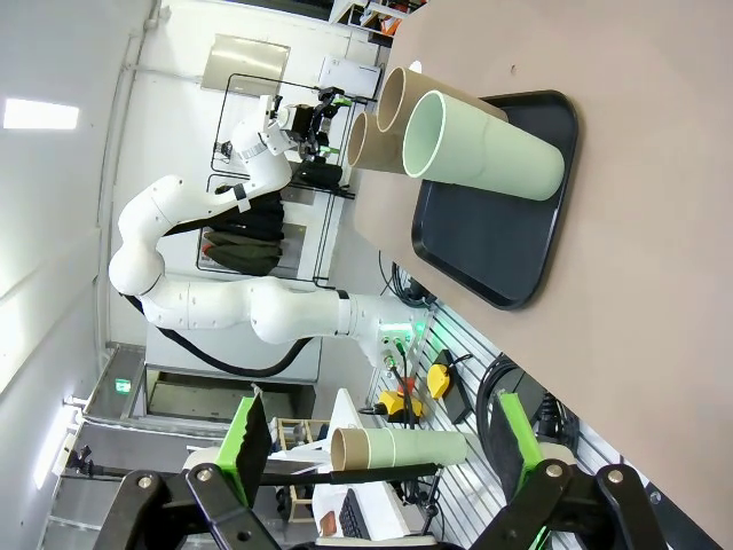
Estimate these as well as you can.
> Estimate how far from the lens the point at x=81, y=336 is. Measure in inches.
The point at x=81, y=336 sits about 143.3 inches away.
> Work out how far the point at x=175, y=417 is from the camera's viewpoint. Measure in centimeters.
About 461.4 centimeters.
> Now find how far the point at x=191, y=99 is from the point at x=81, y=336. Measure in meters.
About 2.751 meters.
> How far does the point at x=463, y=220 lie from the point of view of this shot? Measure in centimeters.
Maybe 59.5 centimeters.
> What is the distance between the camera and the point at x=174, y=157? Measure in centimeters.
It's 394.6 centimeters away.
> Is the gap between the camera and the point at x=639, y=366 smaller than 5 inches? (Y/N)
N
